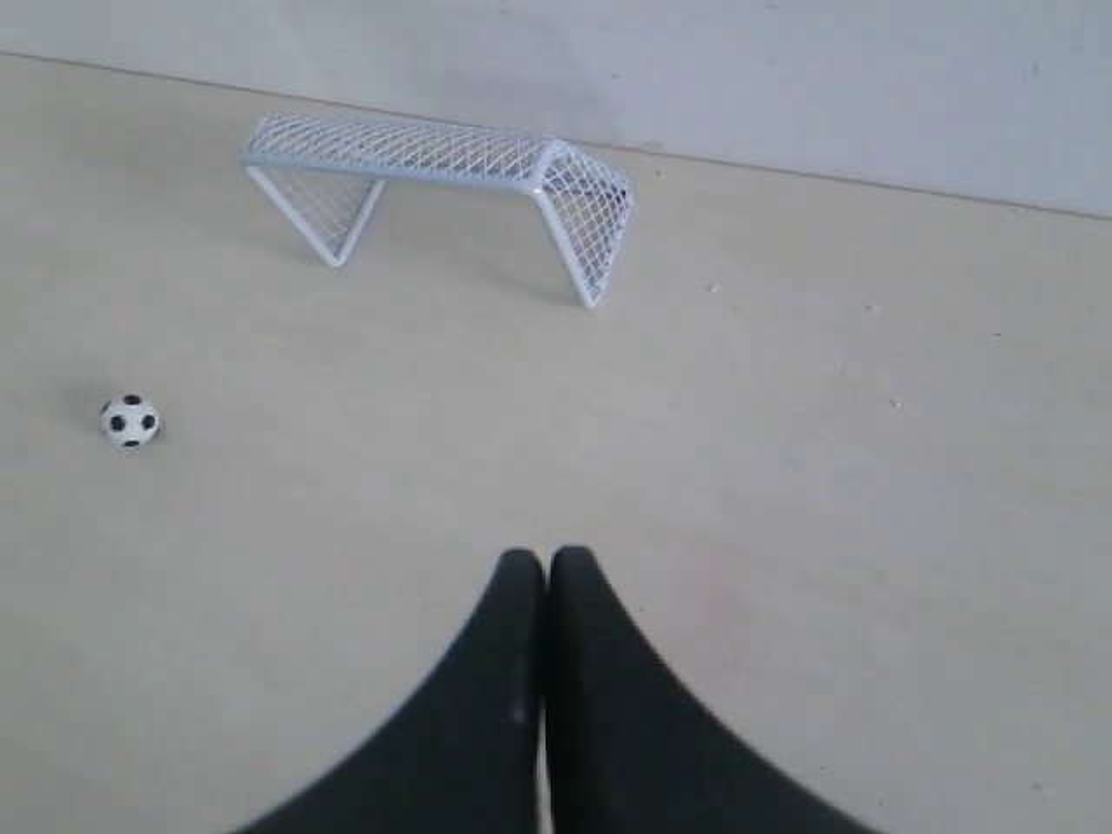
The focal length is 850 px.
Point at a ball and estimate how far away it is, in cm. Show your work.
Pixel: (129, 421)
Opposite edges: (118, 398), (141, 445)
Size in the image = sqrt((141 - 118)^2 + (445 - 398)^2) = 52 px
Actual size: about 3.4 cm
Distance from the camera = focal length * actual size / size in the image = 850 * 3.4 / 52 = 55.6 cm
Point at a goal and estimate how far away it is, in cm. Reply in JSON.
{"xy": [325, 169], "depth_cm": 47.6}
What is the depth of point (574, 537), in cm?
47.3
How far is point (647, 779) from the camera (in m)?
0.066
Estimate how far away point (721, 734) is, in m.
0.074
